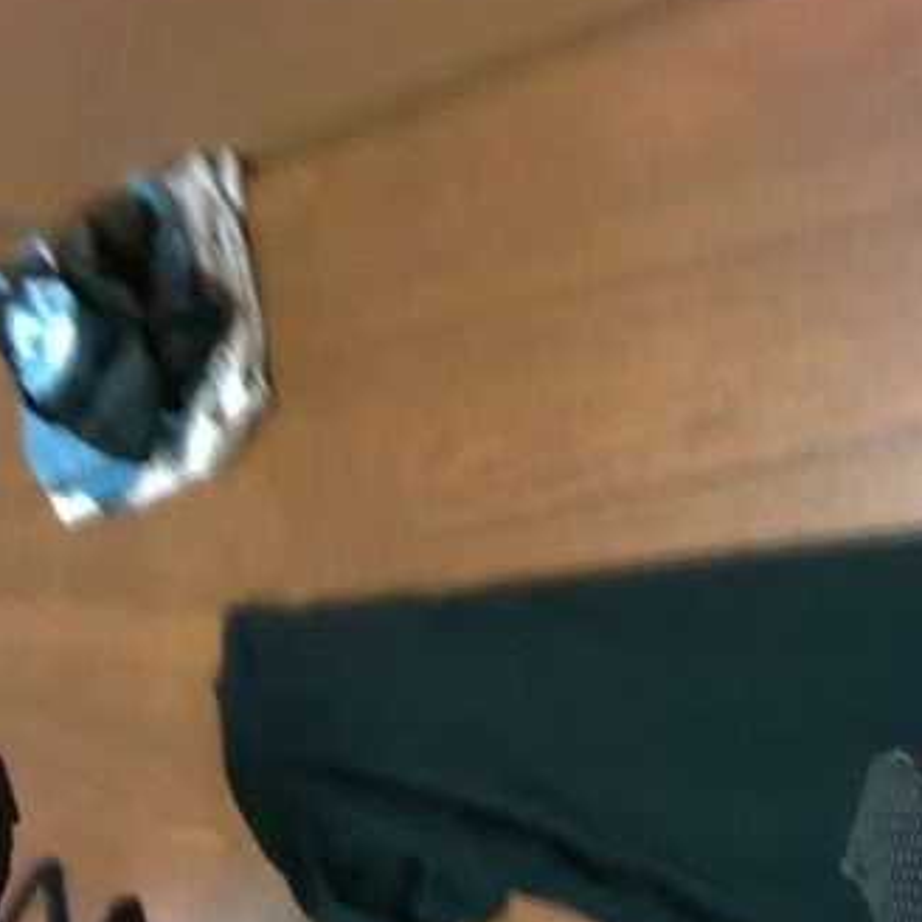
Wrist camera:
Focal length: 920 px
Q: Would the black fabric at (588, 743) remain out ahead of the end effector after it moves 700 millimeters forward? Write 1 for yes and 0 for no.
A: 0
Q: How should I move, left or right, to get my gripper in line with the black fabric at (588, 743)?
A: To reach the black fabric at (588, 743), the hand has to go right.
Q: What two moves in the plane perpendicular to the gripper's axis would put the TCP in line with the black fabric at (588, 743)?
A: The in-plane displacement from the gripper axis to the black fabric at (588, 743) amounts to 82 millimeters right and 272 millimeters down.
